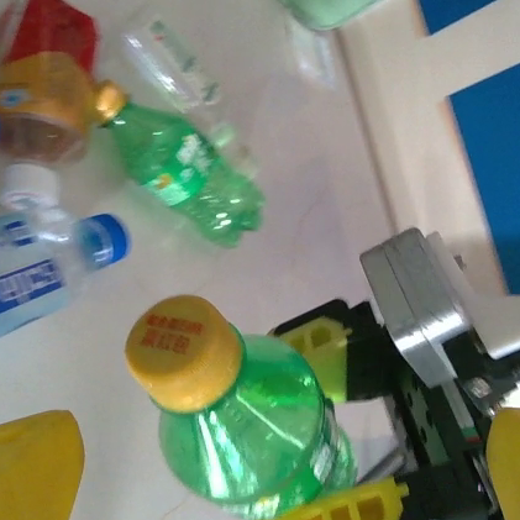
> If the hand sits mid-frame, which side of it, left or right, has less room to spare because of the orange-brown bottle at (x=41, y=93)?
left
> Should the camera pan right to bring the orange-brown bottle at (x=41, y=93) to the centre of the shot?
no
